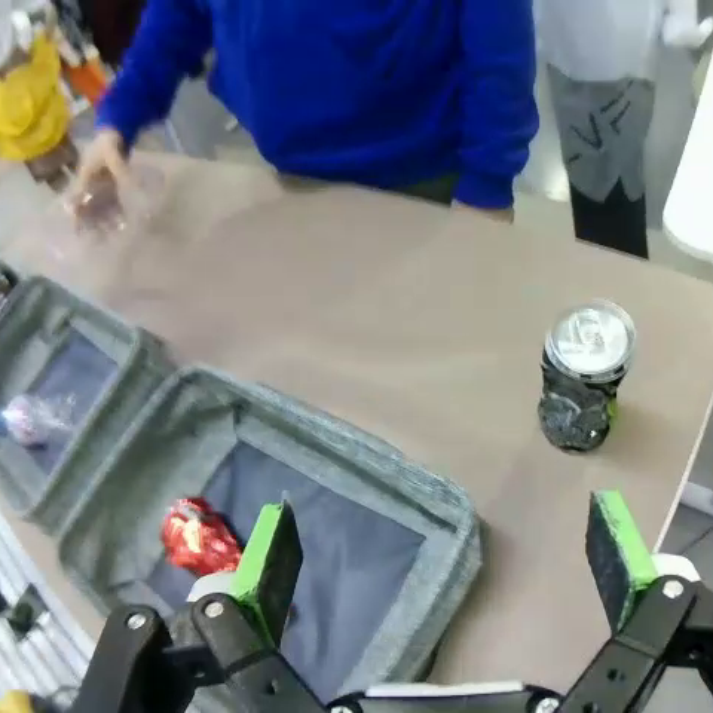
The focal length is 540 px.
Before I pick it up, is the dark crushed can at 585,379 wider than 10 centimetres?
No.
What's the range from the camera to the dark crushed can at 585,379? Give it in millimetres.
312 millimetres.
